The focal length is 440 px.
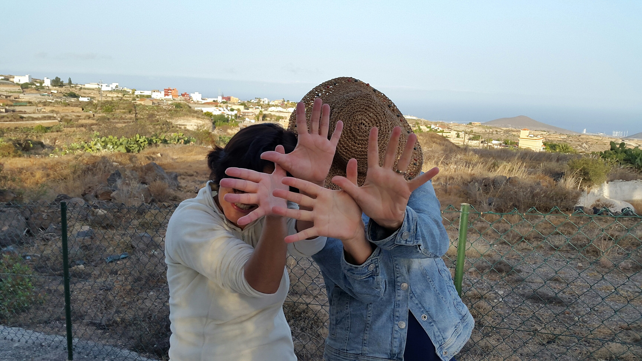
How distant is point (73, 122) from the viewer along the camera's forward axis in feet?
117

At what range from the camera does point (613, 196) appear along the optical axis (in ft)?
36.2

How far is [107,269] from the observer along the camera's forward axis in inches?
227

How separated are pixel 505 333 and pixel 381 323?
358cm

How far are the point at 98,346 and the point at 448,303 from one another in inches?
143

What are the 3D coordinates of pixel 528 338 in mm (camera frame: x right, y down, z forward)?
(2071, 1569, 4352)

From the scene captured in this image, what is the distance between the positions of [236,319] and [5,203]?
6274 mm

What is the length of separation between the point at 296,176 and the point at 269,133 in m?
0.29

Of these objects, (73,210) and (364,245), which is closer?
(364,245)

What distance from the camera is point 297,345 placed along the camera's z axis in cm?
410

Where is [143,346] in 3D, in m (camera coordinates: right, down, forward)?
(-1.66, 1.55, 4.08)

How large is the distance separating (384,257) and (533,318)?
4024mm

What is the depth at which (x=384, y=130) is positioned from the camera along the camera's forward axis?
4.74ft

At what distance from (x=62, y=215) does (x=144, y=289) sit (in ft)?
6.70

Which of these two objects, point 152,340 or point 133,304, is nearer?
point 152,340

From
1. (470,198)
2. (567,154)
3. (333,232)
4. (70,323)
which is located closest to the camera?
(333,232)

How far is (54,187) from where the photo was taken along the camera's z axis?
10.7m

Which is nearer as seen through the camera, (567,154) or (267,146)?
(267,146)

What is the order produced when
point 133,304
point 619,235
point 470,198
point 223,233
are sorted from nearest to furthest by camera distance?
point 223,233
point 133,304
point 619,235
point 470,198

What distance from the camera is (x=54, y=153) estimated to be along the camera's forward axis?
17.7 m

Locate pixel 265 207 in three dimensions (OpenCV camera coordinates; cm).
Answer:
(-14, 7, 112)

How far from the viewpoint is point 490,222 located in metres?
7.82

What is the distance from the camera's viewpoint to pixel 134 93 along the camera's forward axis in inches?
3034
